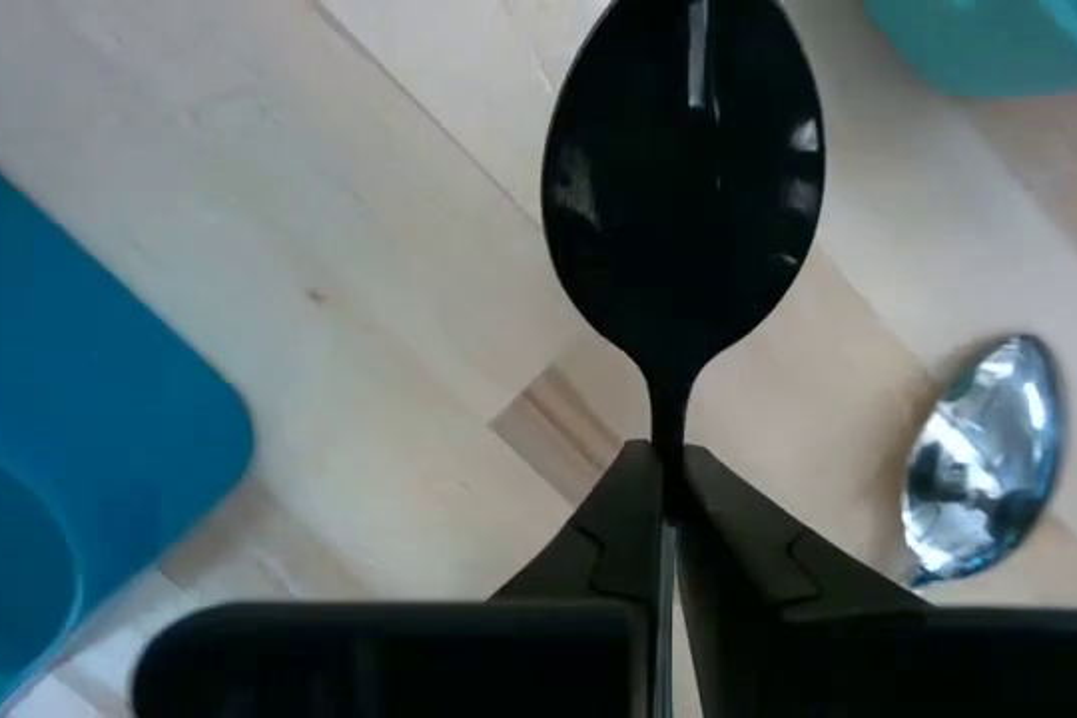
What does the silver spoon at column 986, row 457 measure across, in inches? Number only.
1.4
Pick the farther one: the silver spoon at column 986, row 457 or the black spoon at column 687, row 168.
silver spoon
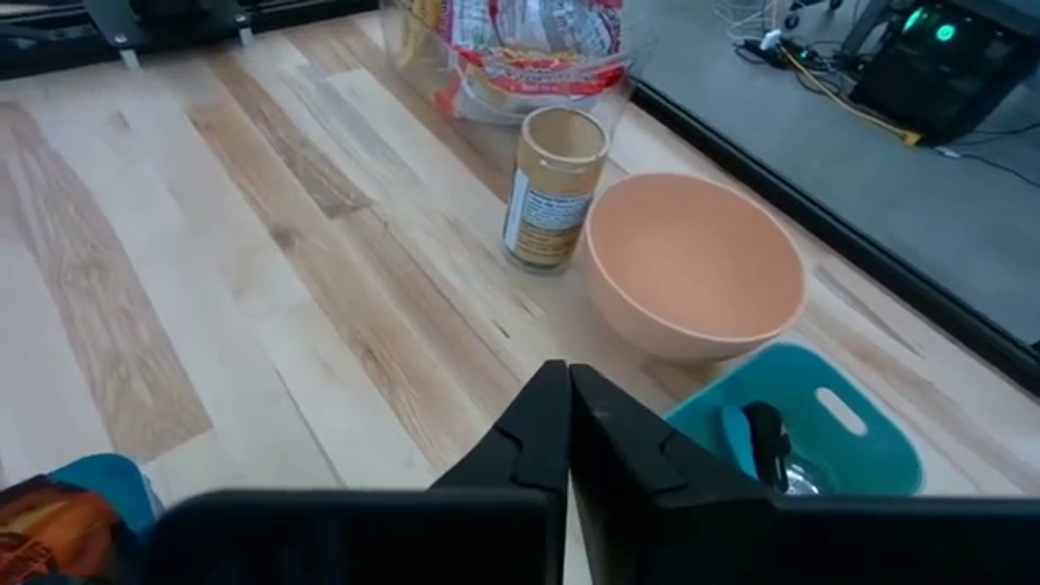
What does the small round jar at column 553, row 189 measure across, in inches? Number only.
2.1
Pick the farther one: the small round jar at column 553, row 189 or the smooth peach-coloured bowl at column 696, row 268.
smooth peach-coloured bowl
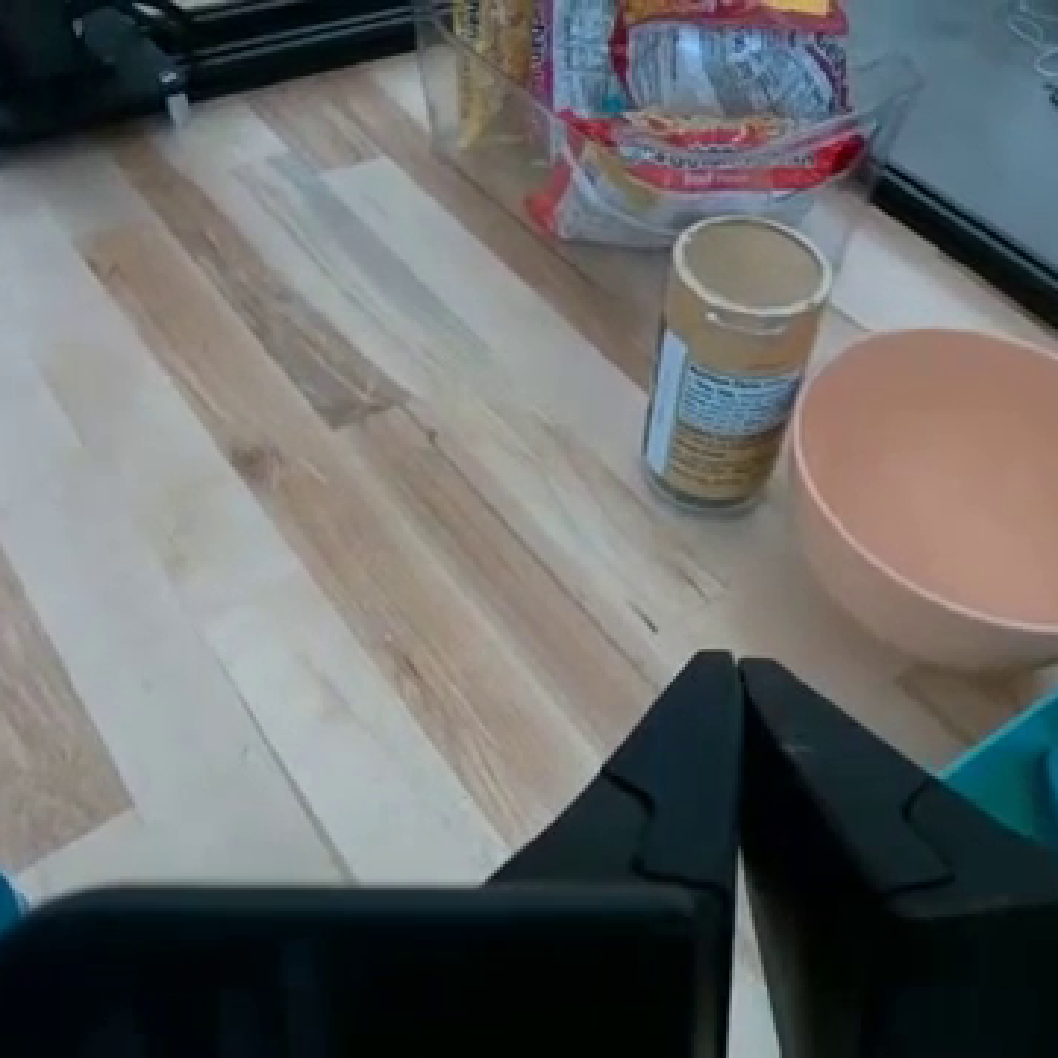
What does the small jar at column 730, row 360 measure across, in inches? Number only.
2.1
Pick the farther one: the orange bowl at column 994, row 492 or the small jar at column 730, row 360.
orange bowl
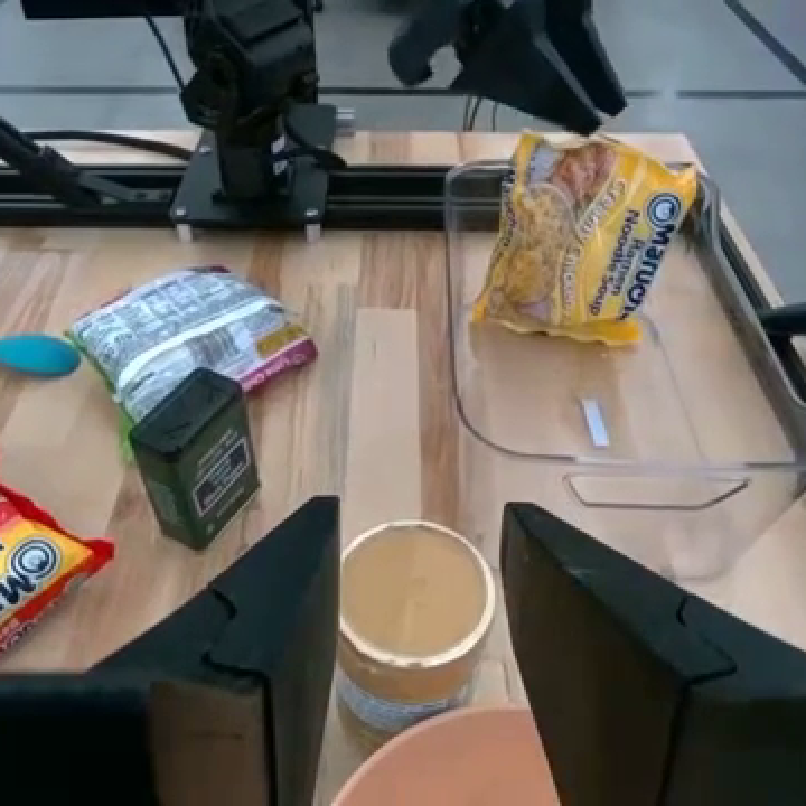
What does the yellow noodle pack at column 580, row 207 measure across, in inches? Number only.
4.1
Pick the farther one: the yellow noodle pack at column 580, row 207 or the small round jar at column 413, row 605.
yellow noodle pack
